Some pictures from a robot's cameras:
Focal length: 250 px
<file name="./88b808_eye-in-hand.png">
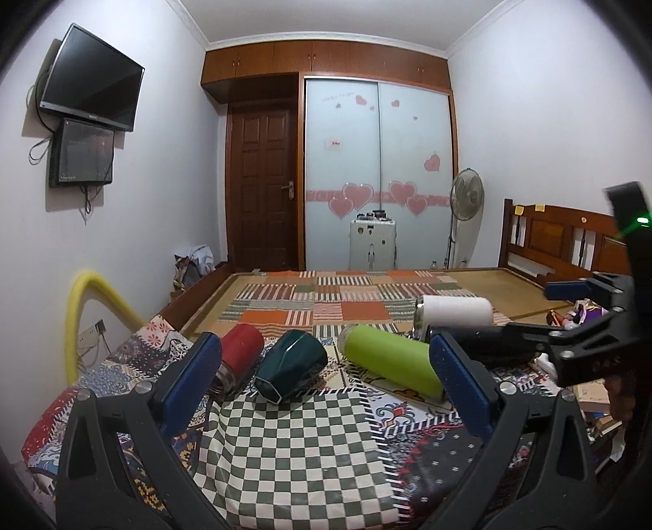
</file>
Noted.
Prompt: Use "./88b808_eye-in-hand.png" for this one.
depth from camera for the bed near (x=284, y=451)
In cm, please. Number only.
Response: 20.1

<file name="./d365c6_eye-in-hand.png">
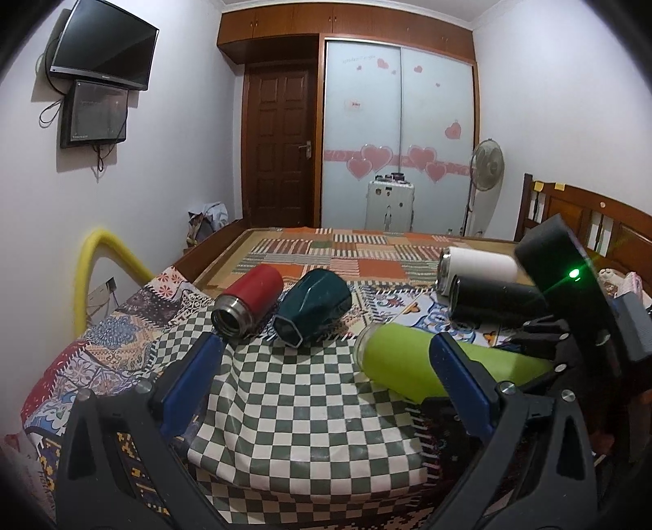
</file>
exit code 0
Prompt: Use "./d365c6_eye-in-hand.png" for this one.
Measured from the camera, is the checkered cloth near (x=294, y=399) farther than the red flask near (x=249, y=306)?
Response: No.

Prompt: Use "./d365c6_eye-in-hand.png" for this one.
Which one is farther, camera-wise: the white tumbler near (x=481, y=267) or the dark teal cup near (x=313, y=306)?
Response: white tumbler

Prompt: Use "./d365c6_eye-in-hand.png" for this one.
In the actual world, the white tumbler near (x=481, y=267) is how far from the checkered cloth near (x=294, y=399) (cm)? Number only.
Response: 32.9

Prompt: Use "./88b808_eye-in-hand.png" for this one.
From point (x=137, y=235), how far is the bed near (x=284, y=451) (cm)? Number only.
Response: 160.4

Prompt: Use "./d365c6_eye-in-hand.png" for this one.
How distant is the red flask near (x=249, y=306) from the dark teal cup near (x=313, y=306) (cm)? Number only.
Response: 7.8

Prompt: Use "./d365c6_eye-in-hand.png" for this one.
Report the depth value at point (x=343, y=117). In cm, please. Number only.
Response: 196.0

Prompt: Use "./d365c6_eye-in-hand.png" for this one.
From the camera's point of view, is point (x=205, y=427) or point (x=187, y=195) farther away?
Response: point (x=187, y=195)

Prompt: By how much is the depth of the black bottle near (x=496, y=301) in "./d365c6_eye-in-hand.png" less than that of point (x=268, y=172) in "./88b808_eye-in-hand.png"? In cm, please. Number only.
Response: 241.6

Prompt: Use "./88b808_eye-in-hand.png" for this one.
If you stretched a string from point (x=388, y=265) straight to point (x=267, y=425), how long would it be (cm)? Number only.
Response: 183.1

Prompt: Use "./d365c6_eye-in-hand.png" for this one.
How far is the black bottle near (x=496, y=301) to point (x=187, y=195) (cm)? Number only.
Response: 207.5

